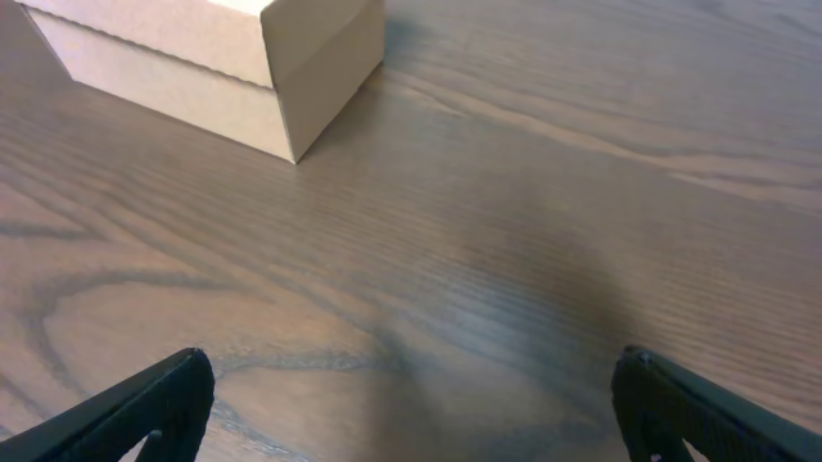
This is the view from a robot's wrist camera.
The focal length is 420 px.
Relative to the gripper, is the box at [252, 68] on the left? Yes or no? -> yes
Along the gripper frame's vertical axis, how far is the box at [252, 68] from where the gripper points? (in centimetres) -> up by 5.8 cm
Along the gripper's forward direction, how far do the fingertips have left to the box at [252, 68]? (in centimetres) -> about 15.4 cm
